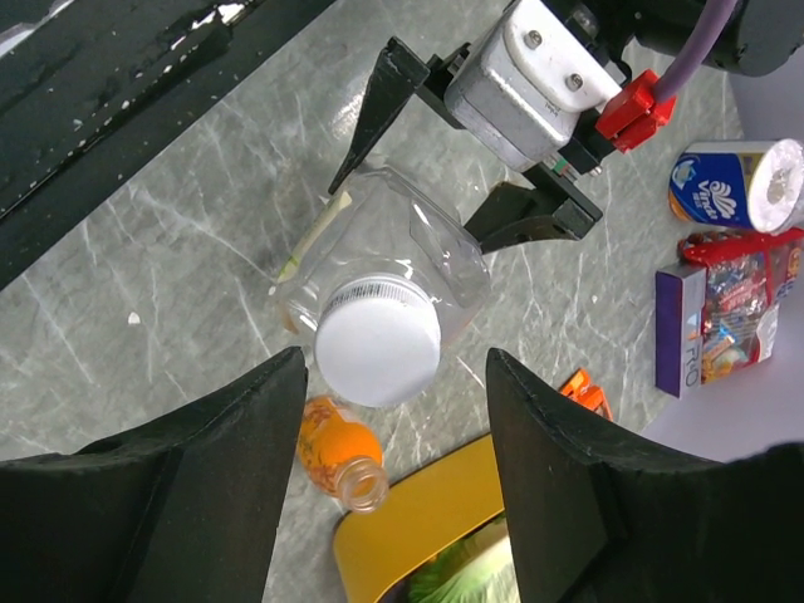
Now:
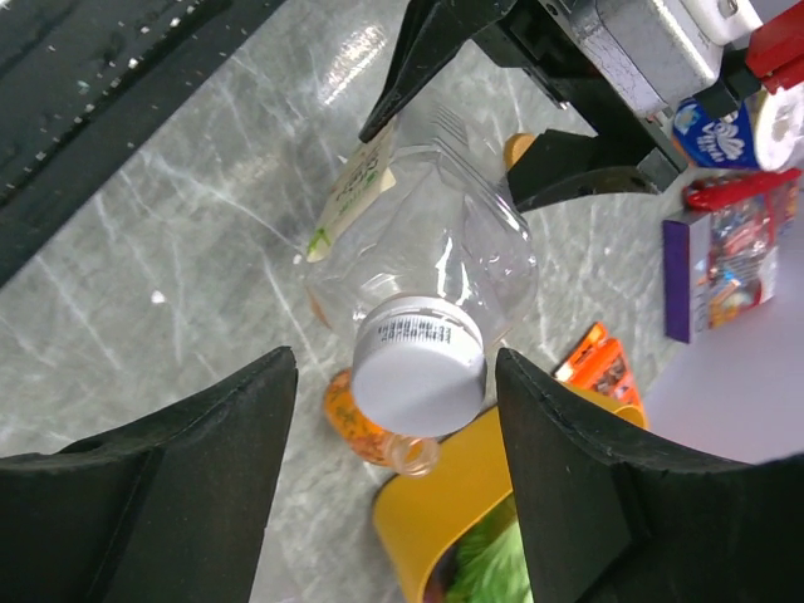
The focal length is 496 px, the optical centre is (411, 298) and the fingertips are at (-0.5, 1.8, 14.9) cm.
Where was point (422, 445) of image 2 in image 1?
[373, 483]
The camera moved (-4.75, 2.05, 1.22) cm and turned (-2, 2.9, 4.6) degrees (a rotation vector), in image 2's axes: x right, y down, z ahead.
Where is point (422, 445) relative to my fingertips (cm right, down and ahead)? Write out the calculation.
Same point in image 1: (373, 483)
Lens distortion: small
With the camera's turn undone = (373, 483) rotated by (2, -2.9, -4.6) degrees = (362, 468)
Parallax in x = 362 − 422 = -60 px
Pixels from centre = 362 − 411 = -49 px
Depth = (focal length × move right − pixels from centre × move ahead) ÷ parallax = (496 × (-4.75) − (-49) × 1.22) ÷ (-60) = (-2356 − (-59.78)) ÷ (-60) = -2296.22 ÷ (-60) = 38.3 cm
Right of the camera = (x − centre x) × depth ÷ focal length = (422 − 411) × 38.3 ÷ 496 = 0.8 cm
Down from the camera = (y − centre y) × depth ÷ focal length = (445 − 298) × 38.3 ÷ 496 = 11.4 cm
Offset = (right, down, depth) − fingertips = (0.8, 11.4, 38.3) − (-0.5, 1.8, 14.9) = (1.3, 9.6, 23.4) cm
Between the fingers? no
